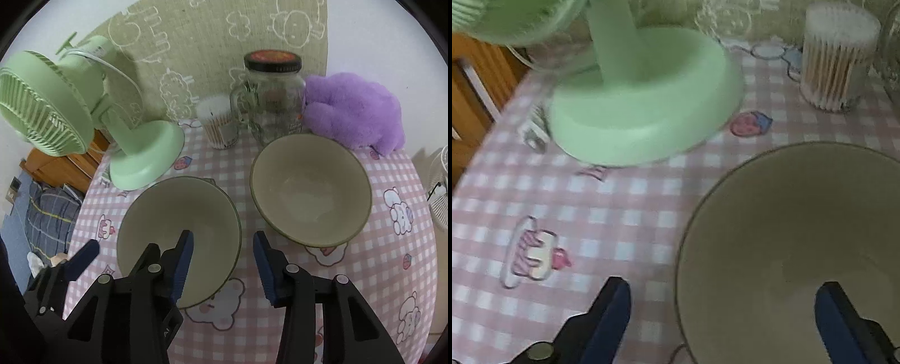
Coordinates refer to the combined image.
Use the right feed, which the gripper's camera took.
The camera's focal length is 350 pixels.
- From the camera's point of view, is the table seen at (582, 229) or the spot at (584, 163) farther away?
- Depth comparison of the spot at (584, 163) and the table seen at (582, 229): the farther is the spot at (584, 163).
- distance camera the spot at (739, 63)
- The camera sees the spot at (739, 63) at a depth of 30.1 cm.
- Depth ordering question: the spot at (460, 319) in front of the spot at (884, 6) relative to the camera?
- Yes
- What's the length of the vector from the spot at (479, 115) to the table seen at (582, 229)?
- In the real scene, the spot at (479, 115) and the table seen at (582, 229) are separated by 40.8 cm, point to point.
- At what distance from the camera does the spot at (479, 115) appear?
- The camera sees the spot at (479, 115) at a depth of 49.9 cm.
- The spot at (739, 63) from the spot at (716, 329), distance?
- As the crow flies, the spot at (739, 63) to the spot at (716, 329) is 24.9 cm.
